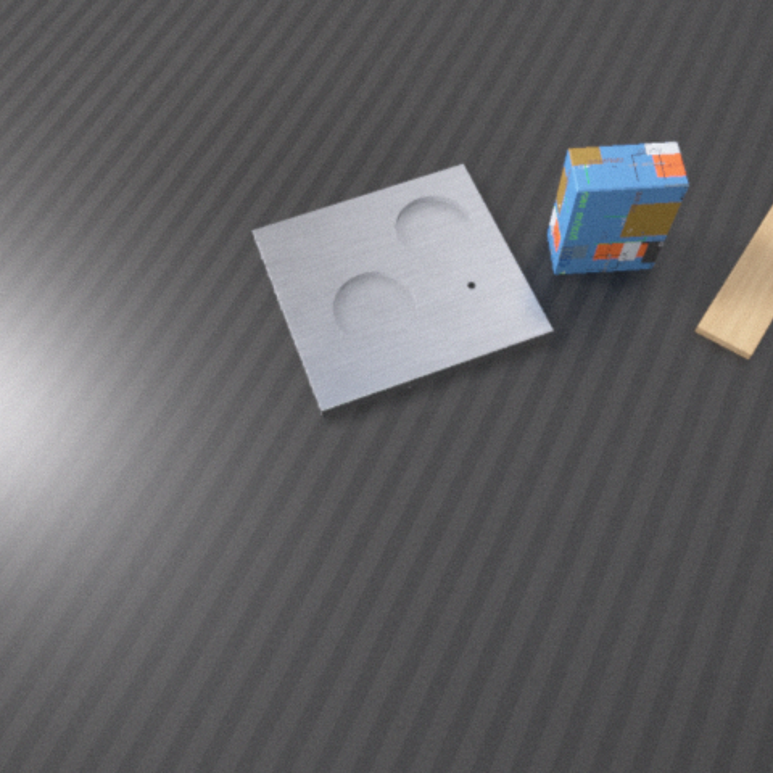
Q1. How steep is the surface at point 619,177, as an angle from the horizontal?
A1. 0 degrees

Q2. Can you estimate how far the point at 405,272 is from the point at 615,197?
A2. 11.4cm

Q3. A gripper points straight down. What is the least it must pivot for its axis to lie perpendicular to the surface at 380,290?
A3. 0 degrees

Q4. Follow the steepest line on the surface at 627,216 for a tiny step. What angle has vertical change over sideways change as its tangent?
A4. 90 degrees

